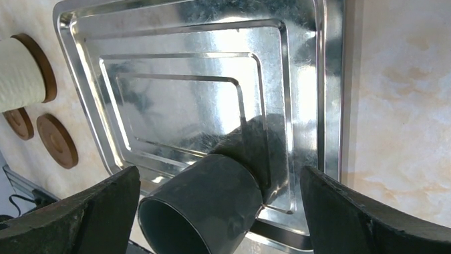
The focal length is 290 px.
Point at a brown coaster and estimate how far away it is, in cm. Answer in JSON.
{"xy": [57, 141], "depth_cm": 52.3}
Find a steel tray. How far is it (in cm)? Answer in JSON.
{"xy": [202, 49], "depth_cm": 25.4}
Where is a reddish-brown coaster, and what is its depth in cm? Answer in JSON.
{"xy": [17, 117], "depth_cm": 59.4}
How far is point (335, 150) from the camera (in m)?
0.212
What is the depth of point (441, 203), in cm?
19.4
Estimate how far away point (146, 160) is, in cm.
38.5
